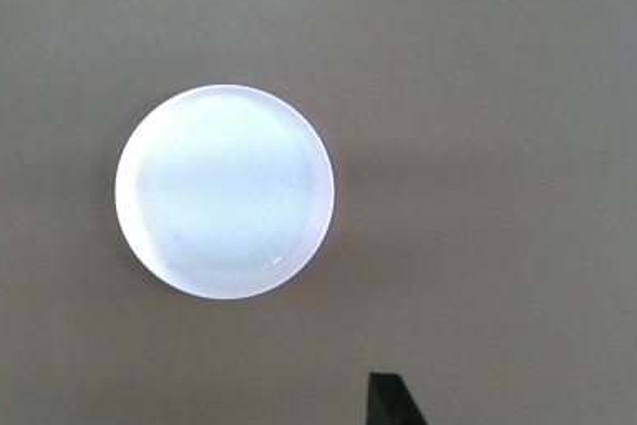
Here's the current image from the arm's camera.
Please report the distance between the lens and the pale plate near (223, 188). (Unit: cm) Approximately 55.3 cm.
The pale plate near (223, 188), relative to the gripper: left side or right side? Right.
